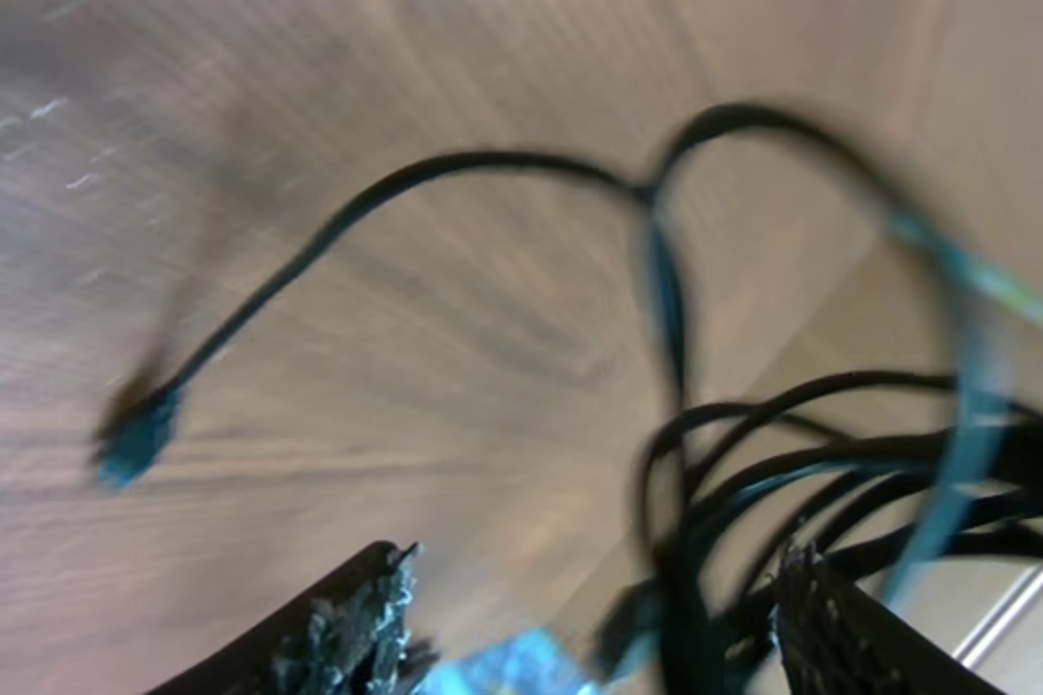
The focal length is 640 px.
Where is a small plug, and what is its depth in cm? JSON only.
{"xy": [136, 439], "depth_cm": 22.2}
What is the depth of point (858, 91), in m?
0.52
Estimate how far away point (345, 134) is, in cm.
20.7
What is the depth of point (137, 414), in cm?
21.6
